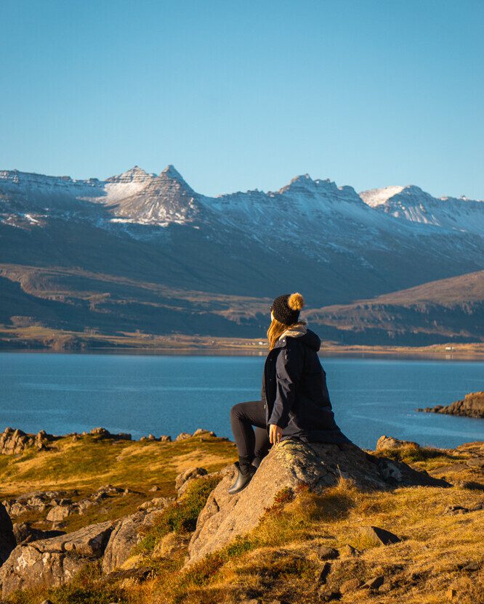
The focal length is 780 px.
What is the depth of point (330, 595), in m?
11.578
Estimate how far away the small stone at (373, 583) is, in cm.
1150.0
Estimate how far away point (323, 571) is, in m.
12.156
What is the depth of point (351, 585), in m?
11.633
